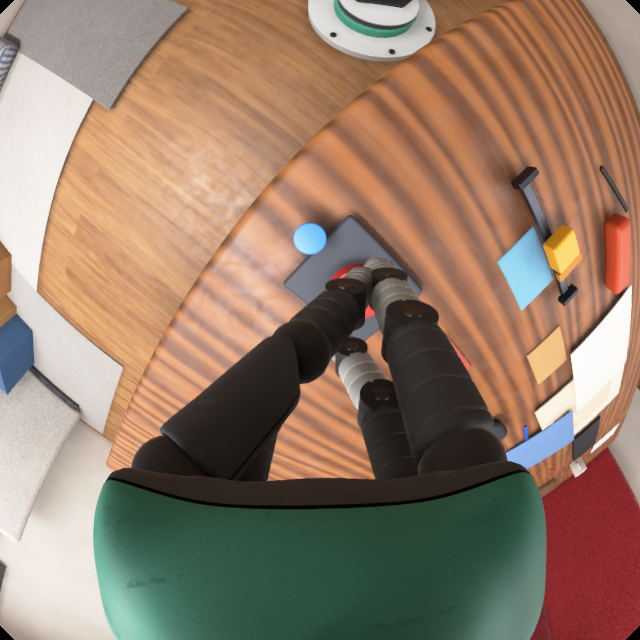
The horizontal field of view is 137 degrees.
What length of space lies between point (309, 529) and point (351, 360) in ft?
0.317

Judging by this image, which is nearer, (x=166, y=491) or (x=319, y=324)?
(x=166, y=491)

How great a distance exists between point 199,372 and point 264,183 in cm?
77.7

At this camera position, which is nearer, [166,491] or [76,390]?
[166,491]

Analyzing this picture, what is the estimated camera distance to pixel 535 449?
23.57 inches

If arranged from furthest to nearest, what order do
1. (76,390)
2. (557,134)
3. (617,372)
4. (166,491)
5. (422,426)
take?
(76,390), (617,372), (557,134), (422,426), (166,491)

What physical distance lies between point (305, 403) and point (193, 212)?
0.903 meters

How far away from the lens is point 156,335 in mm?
1236

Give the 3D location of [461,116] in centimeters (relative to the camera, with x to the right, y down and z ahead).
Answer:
(15.6, -22.4, 20.4)

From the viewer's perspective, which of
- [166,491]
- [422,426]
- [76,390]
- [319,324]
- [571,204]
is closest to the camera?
[166,491]

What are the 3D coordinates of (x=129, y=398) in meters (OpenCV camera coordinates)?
(-1.370, 0.564, 1.520)

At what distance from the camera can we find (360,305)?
0.323 feet

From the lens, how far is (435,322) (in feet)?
0.248

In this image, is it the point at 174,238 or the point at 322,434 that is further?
the point at 174,238

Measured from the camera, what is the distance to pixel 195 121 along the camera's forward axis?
734mm

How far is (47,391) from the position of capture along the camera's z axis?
55.11 inches

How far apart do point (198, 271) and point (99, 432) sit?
2.262 m

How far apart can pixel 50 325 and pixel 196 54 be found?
6.033 ft

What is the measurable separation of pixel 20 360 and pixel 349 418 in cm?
249.4

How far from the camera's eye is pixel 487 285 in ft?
1.032

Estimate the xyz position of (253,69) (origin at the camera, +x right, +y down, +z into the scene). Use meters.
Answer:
(-0.241, -0.909, 0.642)

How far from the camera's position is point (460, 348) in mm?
370

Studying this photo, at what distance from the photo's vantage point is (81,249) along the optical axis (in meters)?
0.953
